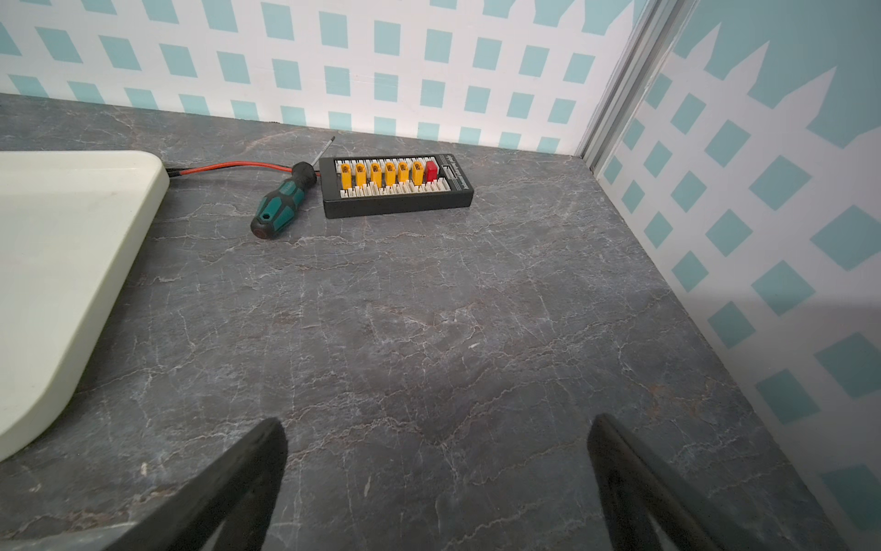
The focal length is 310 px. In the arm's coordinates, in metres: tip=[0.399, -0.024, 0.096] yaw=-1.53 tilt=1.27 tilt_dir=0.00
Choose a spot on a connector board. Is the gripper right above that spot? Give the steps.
Connector board: at (414, 182)
Where the gripper would land: (412, 506)
Error right in the picture: about -0.013 m
Error up in the picture: about 0.250 m
Picture right, in the arm's axes = (cos(yaw), sin(yaw)) = (cos(-1.53), sin(-1.53)) = (0.041, -0.999)
Picture up, in the arm's axes = (-sin(yaw), cos(yaw)) = (0.999, 0.041)
Move = error right * picture right + error up * picture up = -0.013 * (0.041, -0.999) + 0.250 * (0.999, 0.041) = (0.249, 0.023) m
Target = tip + move = (0.399, -0.024) + (0.249, 0.023) = (0.648, -0.001) m
Distance to move = sqrt(0.249^2 + 0.023^2) = 0.250 m
Lined up (within 0.02 m)? 0.250 >= 0.02, so no
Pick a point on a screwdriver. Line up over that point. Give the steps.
Screwdriver: at (276, 211)
Where the gripper would land: (412, 506)
Error right in the picture: about -0.120 m
Error up in the picture: about 0.172 m
Picture right, in the arm's axes = (cos(yaw), sin(yaw)) = (cos(-1.53), sin(-1.53)) = (0.041, -0.999)
Picture up, in the arm's axes = (-sin(yaw), cos(yaw)) = (0.999, 0.041)
Move = error right * picture right + error up * picture up = -0.120 * (0.041, -0.999) + 0.172 * (0.999, 0.041) = (0.167, 0.127) m
Target = tip + move = (0.399, -0.024) + (0.167, 0.127) = (0.566, 0.103) m
Distance to move = sqrt(0.167^2 + 0.127^2) = 0.210 m
Lined up before moving (within 0.02 m)? 0.210 >= 0.02, so no
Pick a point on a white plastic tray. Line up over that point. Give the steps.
White plastic tray: at (78, 201)
Where the gripper would land: (412, 506)
Error right in the picture: about -0.283 m
Error up in the picture: about 0.179 m
Picture right, in the arm's axes = (cos(yaw), sin(yaw)) = (cos(-1.53), sin(-1.53)) = (0.041, -0.999)
Picture up, in the arm's axes = (-sin(yaw), cos(yaw)) = (0.999, 0.041)
Move = error right * picture right + error up * picture up = -0.283 * (0.041, -0.999) + 0.179 * (0.999, 0.041) = (0.167, 0.290) m
Target = tip + move = (0.399, -0.024) + (0.167, 0.290) = (0.566, 0.266) m
Distance to move = sqrt(0.167^2 + 0.290^2) = 0.335 m
Lined up before moving (within 0.02 m)? 0.335 >= 0.02, so no
